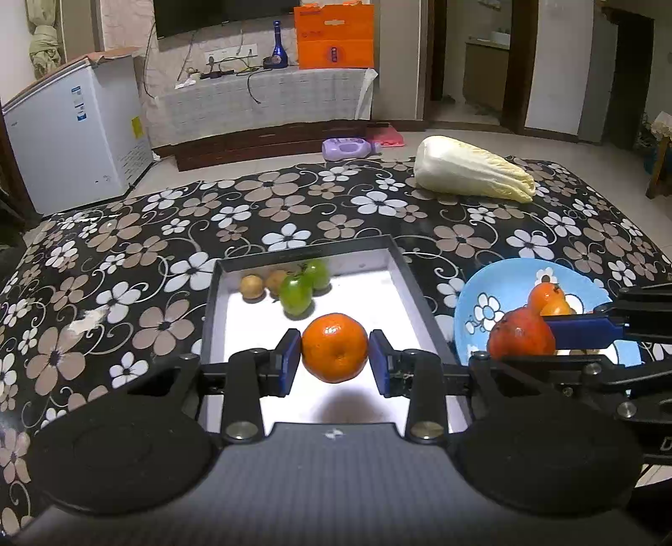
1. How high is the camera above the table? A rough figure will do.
The camera is at 22 centimetres.
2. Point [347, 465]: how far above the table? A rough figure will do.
It's 17 centimetres up.
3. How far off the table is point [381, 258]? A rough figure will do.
Its height is 2 centimetres.
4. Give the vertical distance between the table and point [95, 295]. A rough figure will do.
Its height is 0 centimetres.
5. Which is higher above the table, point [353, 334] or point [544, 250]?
It's point [353, 334].
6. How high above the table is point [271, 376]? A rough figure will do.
Its height is 13 centimetres.
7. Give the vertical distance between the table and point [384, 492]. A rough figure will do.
Its height is 17 centimetres.
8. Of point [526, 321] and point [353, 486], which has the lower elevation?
Point [526, 321] is lower.
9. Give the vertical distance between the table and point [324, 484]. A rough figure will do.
Its height is 17 centimetres.
